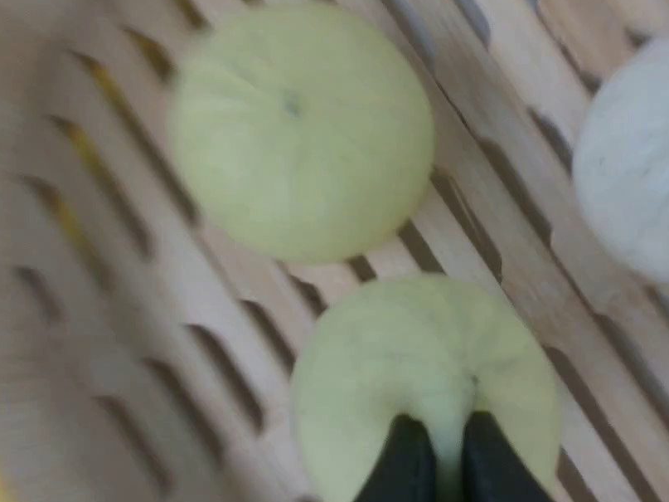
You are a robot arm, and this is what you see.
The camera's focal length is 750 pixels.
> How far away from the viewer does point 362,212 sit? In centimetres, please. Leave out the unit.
16
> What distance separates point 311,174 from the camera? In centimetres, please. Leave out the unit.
15
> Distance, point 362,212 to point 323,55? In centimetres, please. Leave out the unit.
3
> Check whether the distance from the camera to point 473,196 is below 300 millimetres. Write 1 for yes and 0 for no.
1
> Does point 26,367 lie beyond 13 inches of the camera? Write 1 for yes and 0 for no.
0
